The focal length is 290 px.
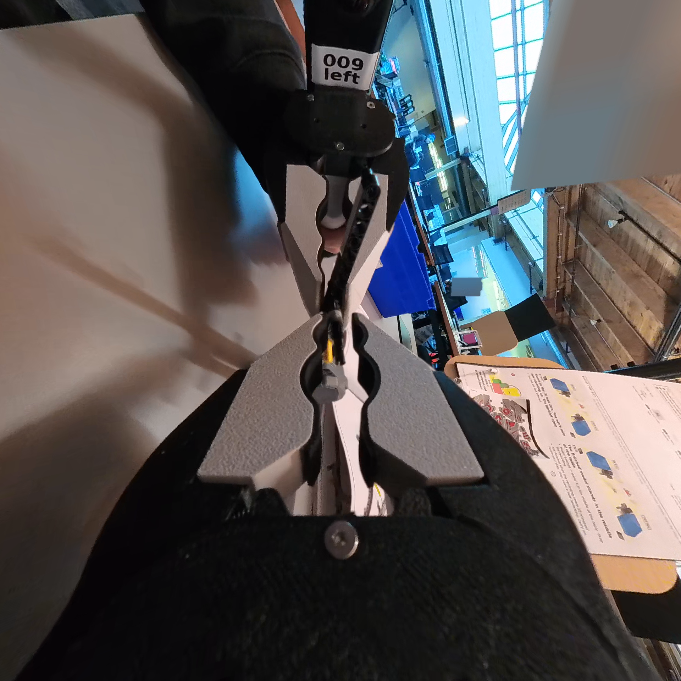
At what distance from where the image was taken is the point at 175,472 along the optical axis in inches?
2.52

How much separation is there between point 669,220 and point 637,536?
4.754 metres

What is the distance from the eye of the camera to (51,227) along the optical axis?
12.0cm

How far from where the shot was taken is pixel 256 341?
8.52 inches

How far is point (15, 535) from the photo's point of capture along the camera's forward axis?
0.089 m

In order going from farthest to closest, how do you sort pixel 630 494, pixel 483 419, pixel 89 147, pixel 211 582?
pixel 630 494 → pixel 89 147 → pixel 483 419 → pixel 211 582

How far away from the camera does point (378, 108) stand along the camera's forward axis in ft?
0.627

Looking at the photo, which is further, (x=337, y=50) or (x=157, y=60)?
(x=157, y=60)

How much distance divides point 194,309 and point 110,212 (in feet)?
0.200

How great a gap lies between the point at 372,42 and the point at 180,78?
16.4cm

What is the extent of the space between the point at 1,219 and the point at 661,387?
842 millimetres

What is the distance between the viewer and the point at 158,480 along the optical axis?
6.2 centimetres

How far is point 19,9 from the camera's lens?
13.5 cm

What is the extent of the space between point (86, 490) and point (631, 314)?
674.9cm

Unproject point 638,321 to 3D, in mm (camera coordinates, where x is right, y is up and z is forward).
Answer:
(4830, 308, 4635)

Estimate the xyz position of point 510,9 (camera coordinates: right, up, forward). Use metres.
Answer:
(2.619, 5.094, 4.400)

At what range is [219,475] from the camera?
0.064m

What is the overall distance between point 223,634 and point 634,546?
54.4 centimetres

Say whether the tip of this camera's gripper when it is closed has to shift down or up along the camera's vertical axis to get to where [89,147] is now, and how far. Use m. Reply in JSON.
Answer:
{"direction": "up", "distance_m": 0.083}

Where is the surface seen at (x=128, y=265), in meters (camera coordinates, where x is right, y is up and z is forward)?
(-0.108, 0.038, 0.146)

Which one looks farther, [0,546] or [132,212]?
[132,212]

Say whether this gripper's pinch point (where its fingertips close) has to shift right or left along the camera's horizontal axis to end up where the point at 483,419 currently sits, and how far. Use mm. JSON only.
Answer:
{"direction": "right", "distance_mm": 39}

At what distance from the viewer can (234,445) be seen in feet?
0.229

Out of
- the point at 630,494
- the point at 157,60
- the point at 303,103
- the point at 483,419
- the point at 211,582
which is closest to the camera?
the point at 211,582

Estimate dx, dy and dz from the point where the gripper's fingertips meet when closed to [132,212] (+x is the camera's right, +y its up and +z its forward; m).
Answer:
(-0.113, 0.055, 0.002)

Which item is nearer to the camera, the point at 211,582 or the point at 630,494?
the point at 211,582

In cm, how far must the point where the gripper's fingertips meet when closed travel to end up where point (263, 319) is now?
10.1
